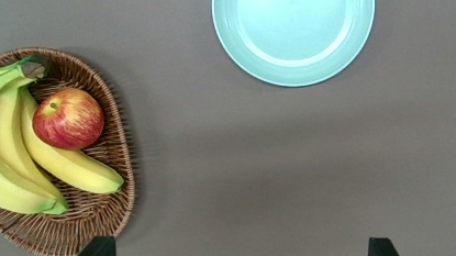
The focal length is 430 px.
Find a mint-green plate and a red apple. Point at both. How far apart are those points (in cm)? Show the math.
Mint-green plate: pixel (295, 4), depth ≈ 53.2 cm
Red apple: pixel (68, 120), depth ≈ 48.7 cm
Gap in the image plane ≈ 29.8 cm
Depth gap = 53.2 - 48.7 = 4.5 cm
Distance = √(gap in the image plane² + depth gap²) = √(29.8² + 4.5²) = 30.1 cm
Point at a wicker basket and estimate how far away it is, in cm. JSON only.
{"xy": [79, 224], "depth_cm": 56.6}
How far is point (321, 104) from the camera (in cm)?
55.5
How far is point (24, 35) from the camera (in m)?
0.548
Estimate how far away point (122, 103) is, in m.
0.559
